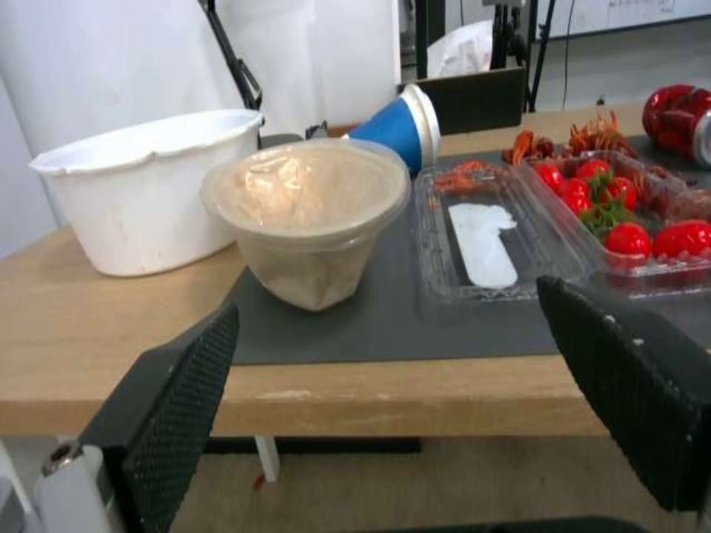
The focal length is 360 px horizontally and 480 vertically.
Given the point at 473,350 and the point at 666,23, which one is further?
the point at 666,23

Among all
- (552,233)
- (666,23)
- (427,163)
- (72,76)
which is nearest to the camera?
(552,233)

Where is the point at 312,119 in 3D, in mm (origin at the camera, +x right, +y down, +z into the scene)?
(-95, -250, 805)

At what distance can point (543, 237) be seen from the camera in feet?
0.925

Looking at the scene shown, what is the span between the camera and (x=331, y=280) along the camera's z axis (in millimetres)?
249

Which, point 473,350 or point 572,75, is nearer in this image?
point 473,350

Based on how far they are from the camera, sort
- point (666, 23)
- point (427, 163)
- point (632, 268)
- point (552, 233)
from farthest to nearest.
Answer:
point (666, 23)
point (427, 163)
point (552, 233)
point (632, 268)

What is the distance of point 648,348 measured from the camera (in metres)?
0.075

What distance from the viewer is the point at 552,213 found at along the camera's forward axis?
292mm

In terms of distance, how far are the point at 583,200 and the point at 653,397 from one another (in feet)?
0.909

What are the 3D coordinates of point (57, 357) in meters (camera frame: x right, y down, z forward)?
(-0.238, 0.053, 0.287)

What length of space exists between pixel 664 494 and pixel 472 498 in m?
1.047

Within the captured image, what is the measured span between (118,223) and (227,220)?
0.588 ft

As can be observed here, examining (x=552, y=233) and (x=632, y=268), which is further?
(x=552, y=233)

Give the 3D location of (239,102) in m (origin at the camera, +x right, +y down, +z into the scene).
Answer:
(-0.257, -0.279, 0.807)

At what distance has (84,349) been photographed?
292 millimetres

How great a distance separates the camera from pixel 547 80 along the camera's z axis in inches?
100.66

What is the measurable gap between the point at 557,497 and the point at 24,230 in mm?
1427

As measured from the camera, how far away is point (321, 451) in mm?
1169

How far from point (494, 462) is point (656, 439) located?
3.695ft

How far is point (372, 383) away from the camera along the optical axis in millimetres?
217

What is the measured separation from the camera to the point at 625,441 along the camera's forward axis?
0.081 metres
